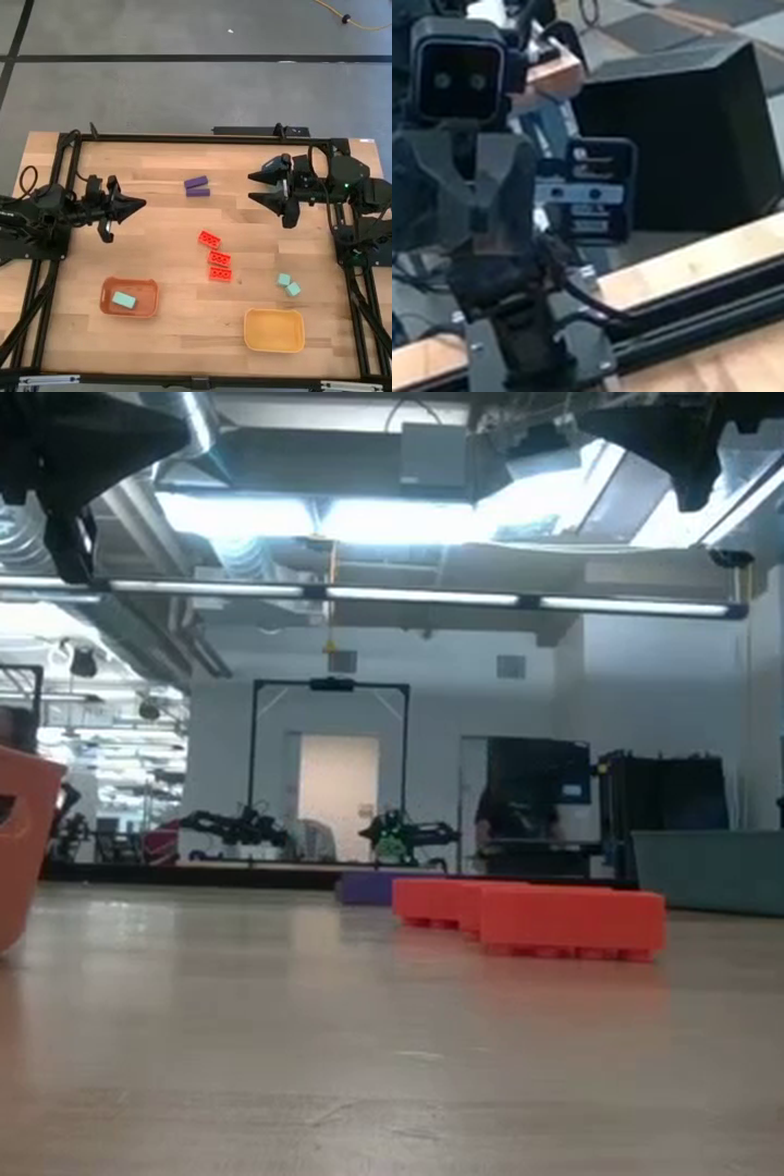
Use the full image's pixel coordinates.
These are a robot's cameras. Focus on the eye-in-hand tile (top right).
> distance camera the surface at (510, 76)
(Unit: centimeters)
about 44.6 cm
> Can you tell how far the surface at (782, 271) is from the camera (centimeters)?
about 74.5 cm
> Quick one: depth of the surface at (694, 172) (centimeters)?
about 265.2 cm
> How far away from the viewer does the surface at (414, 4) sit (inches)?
about 18.9 in
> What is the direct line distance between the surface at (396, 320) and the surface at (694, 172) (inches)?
about 41.9 in
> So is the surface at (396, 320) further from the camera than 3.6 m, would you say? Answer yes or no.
no
